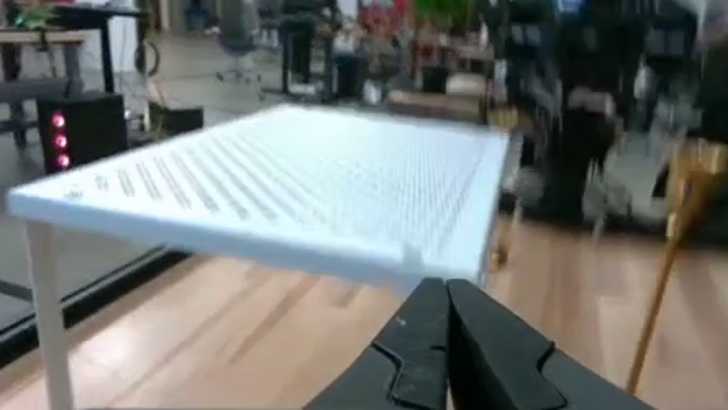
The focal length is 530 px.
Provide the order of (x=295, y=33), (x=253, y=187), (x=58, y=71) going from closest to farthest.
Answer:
(x=253, y=187) < (x=58, y=71) < (x=295, y=33)

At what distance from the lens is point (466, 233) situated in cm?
24.5

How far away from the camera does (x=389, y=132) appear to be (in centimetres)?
45.1

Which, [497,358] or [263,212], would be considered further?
[263,212]

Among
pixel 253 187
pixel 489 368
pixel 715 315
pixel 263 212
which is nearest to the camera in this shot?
pixel 489 368

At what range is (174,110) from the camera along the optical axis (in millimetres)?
3647

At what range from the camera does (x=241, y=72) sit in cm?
438.7

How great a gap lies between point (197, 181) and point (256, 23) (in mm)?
4581

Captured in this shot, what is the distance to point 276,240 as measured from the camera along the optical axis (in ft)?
0.76

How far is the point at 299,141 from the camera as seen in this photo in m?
0.41

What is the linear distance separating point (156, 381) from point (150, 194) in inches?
6.48

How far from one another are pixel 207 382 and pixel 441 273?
239 millimetres

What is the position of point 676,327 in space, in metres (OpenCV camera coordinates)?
(0.280, 0.110, 0.453)

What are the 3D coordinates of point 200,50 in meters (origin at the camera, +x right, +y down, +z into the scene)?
(-1.363, -1.300, 4.586)

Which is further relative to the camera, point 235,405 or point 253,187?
point 235,405

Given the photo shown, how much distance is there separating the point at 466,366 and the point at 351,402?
0.096 ft

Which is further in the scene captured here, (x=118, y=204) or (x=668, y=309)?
(x=668, y=309)

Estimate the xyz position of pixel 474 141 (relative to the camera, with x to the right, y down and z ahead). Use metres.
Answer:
(0.091, -0.051, 0.431)

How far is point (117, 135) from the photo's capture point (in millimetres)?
3124

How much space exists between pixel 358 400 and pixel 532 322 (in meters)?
0.43

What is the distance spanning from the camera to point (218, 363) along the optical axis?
400 mm

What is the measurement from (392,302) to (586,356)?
0.17 m

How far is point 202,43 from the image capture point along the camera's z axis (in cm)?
459.1
